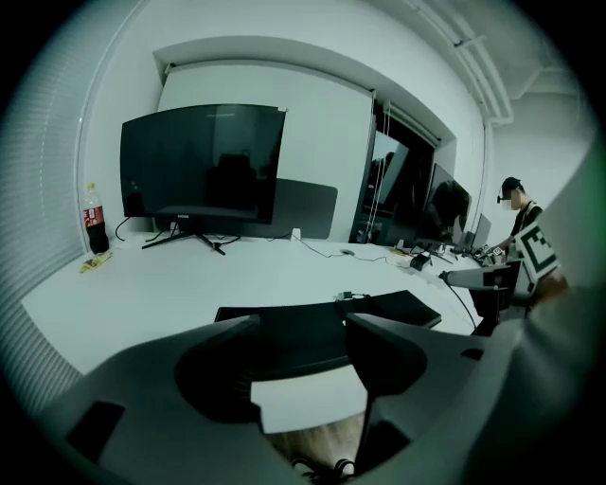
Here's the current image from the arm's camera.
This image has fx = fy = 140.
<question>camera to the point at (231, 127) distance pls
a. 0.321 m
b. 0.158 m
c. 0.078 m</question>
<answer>a</answer>
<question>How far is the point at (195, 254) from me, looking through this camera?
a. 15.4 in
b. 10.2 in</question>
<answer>a</answer>
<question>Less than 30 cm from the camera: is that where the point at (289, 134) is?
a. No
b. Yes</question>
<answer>a</answer>
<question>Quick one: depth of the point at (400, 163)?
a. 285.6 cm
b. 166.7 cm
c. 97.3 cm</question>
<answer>c</answer>
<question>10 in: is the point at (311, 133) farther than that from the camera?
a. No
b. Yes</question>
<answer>b</answer>
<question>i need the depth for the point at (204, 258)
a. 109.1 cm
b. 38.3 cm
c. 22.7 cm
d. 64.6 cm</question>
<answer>b</answer>
